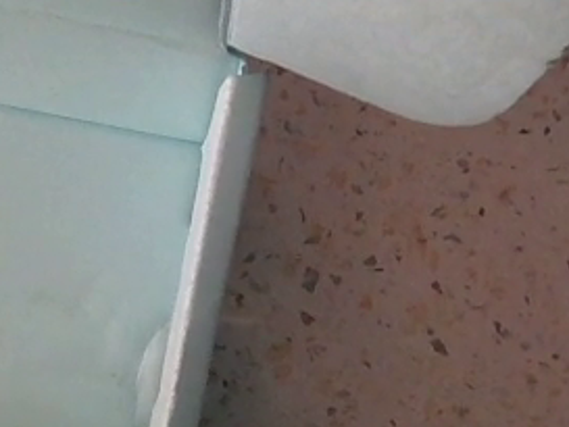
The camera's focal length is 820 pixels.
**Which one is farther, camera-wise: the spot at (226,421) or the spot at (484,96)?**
spot at (226,421)

